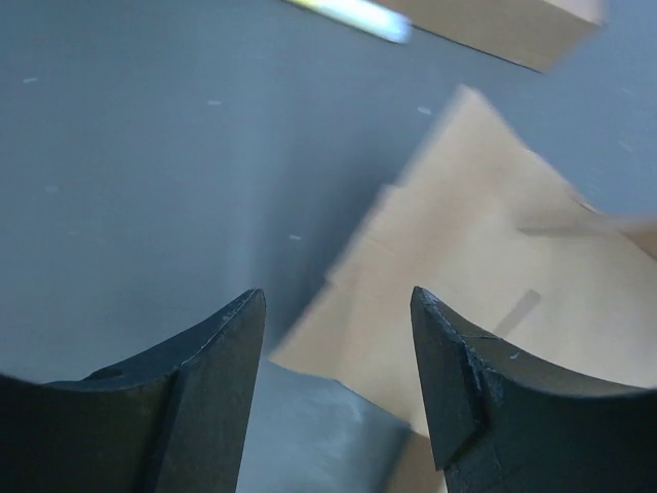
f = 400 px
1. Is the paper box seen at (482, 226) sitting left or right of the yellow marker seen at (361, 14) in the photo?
Right.
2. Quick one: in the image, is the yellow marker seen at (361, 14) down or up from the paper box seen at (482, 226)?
Up.
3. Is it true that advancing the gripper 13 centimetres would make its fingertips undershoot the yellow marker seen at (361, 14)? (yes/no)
Yes.
